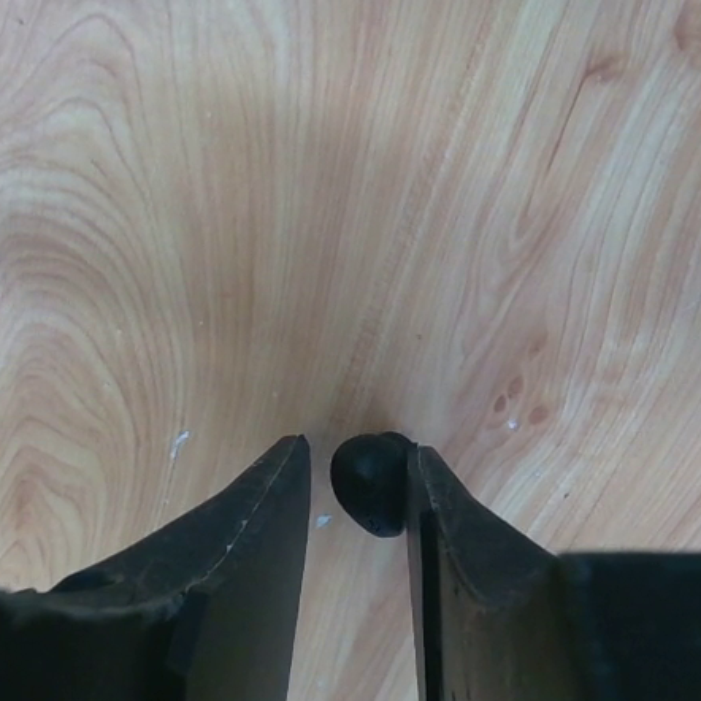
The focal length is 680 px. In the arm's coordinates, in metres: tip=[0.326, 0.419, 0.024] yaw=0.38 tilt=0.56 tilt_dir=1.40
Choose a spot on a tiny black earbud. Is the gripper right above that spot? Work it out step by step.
Tiny black earbud: pixel (367, 474)
Spot straight below the gripper: (352, 454)
Error right in the picture ≈ 0.003 m
Error up in the picture ≈ -0.004 m
Picture right, in the arm's axes = (cos(yaw), sin(yaw)) = (cos(0.38), sin(0.38)) = (0.929, 0.371)
Picture up, in the arm's axes = (-sin(yaw), cos(yaw)) = (-0.371, 0.929)
Move = error right × picture right + error up × picture up = 0.003 × (0.929, 0.371) + (-0.004) × (-0.371, 0.929) = (0.004, -0.003) m
Target = tip + move = (0.326, 0.419) + (0.004, -0.003) = (0.330, 0.416) m
Distance to move = √(0.004² + (-0.003)²) = 0.005 m
Lined up (within 0.02 m)? 0.005 < 0.02, so yes
